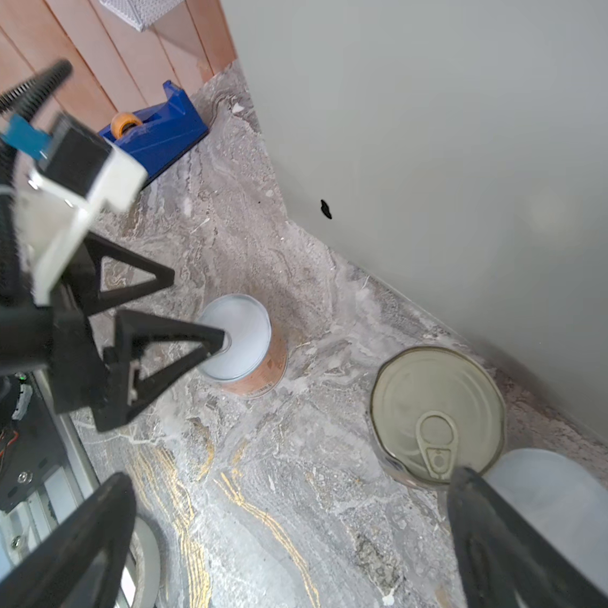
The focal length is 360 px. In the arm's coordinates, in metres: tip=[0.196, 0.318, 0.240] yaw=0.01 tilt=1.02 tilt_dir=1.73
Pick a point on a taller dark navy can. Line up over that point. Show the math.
Taller dark navy can: at (438, 412)
Going straight down, the gripper lands at: (349, 503)
Offset right in the image: about 0.062 m
Offset up in the image: about 0.039 m
Image right, in the arm's axes = (cos(yaw), sin(yaw)) = (cos(0.01), sin(0.01)) = (1.000, 0.010)
Image up, in the arm's axes = (-sin(yaw), cos(yaw)) = (-0.010, 1.000)
Move = offset right * image right + offset up * image up = 0.062 * (1.000, 0.010) + 0.039 * (-0.010, 1.000) = (0.062, 0.040) m
Goal = tip + move = (0.196, 0.318) + (0.062, 0.040) = (0.258, 0.358) m
Distance to move = sqrt(0.062^2 + 0.040^2) = 0.074 m
Lined up already (within 0.02 m)? 0.074 >= 0.02, so no
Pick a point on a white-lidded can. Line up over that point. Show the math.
White-lidded can: at (574, 522)
Going straight down, the gripper lands at: (349, 503)
Offset right in the image: about 0.121 m
Offset up in the image: about -0.011 m
Image right, in the arm's axes = (cos(yaw), sin(yaw)) = (cos(0.01), sin(0.01)) = (1.000, 0.010)
Image up, in the arm's axes = (-sin(yaw), cos(yaw)) = (-0.010, 1.000)
Move = offset right * image right + offset up * image up = 0.121 * (1.000, 0.010) + (-0.011) * (-0.010, 1.000) = (0.121, -0.010) m
Goal = tip + move = (0.196, 0.318) + (0.121, -0.010) = (0.317, 0.308) m
Distance to move = sqrt(0.121^2 + (-0.010)^2) = 0.121 m
Lined up already (within 0.02 m)? 0.121 >= 0.02, so no
